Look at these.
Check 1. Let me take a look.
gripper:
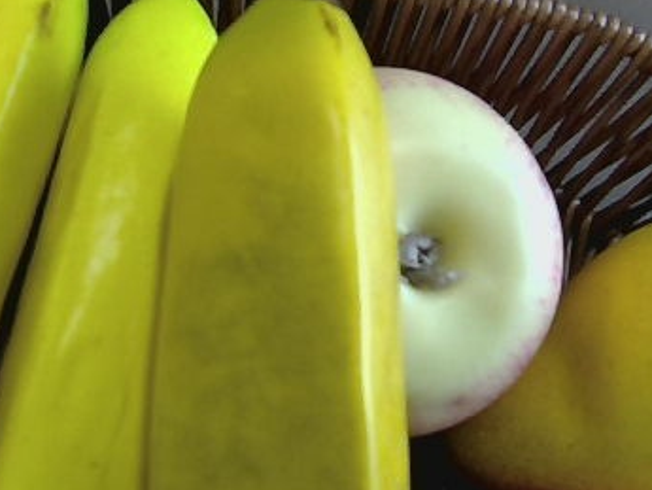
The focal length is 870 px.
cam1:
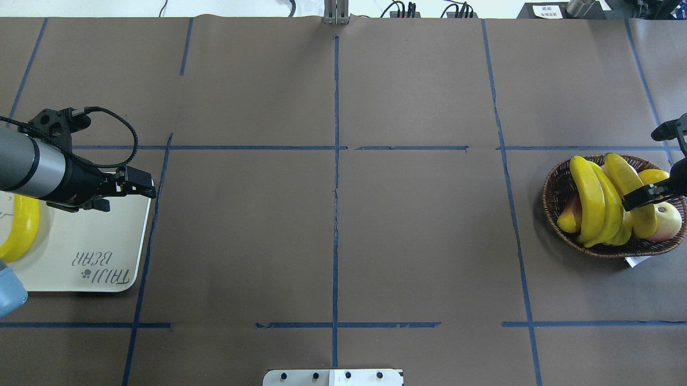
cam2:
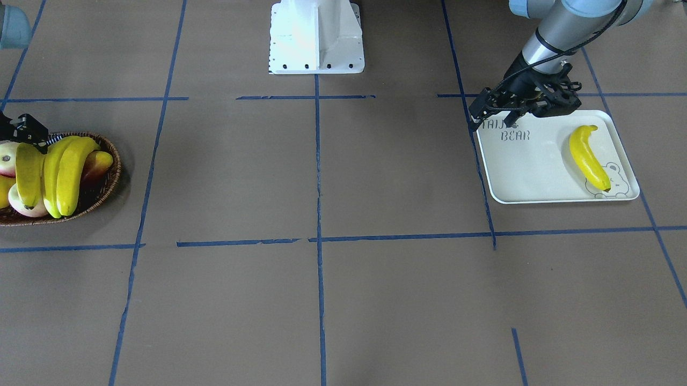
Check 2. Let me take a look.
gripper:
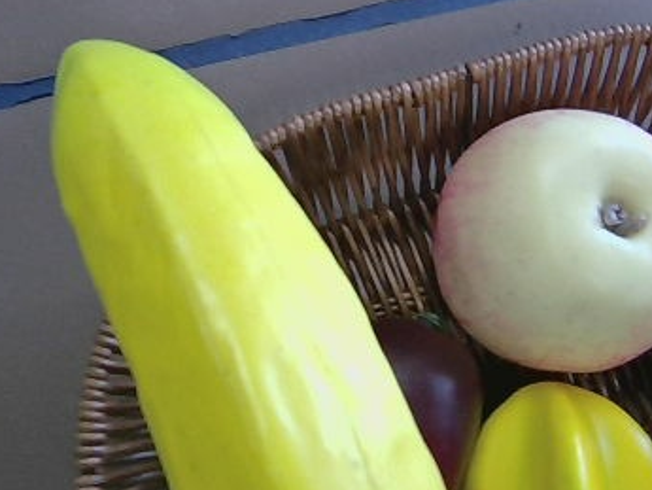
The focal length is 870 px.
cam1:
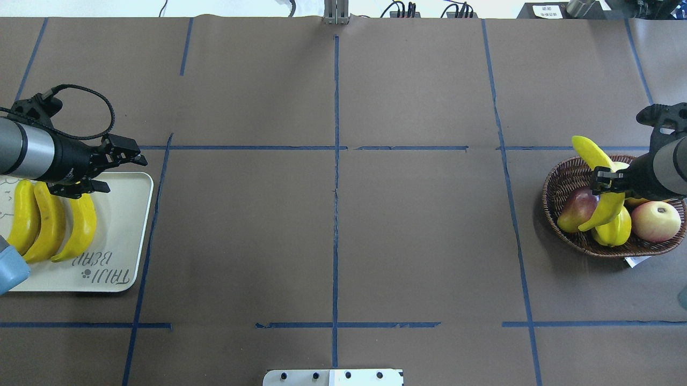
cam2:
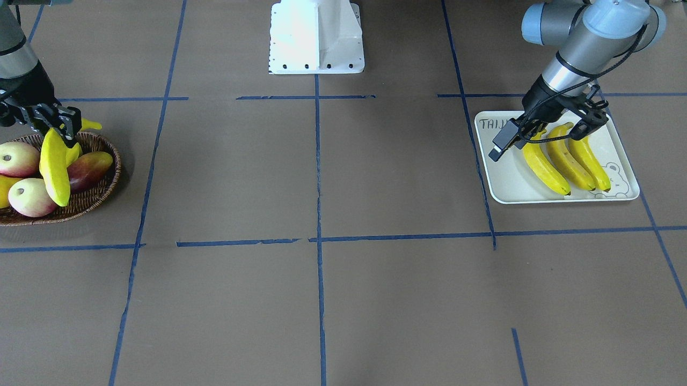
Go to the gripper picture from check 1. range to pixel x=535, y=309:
17.4 cm
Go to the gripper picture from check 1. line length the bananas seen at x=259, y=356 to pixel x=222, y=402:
0.9 cm
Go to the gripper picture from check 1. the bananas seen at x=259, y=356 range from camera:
12.9 cm
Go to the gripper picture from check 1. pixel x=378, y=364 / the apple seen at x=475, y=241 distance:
4.7 cm
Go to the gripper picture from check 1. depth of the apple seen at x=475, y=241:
17.0 cm
